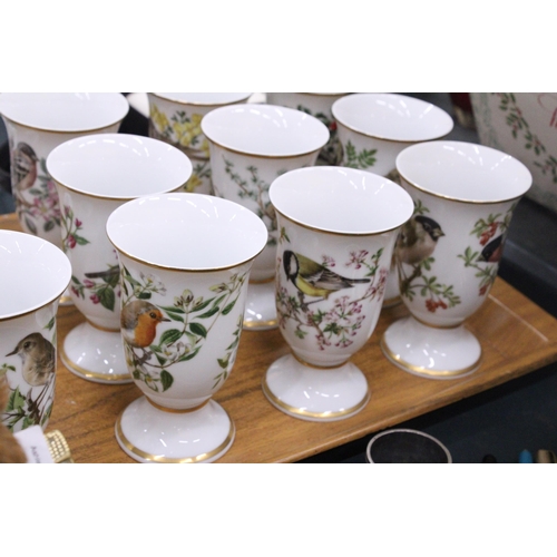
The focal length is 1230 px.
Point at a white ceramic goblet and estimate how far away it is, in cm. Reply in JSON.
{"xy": [181, 318], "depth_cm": 61.9}
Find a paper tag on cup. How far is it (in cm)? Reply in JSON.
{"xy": [35, 446], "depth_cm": 54.5}
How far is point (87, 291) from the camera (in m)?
0.694
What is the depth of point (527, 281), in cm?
87.7
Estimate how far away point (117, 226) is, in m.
0.637
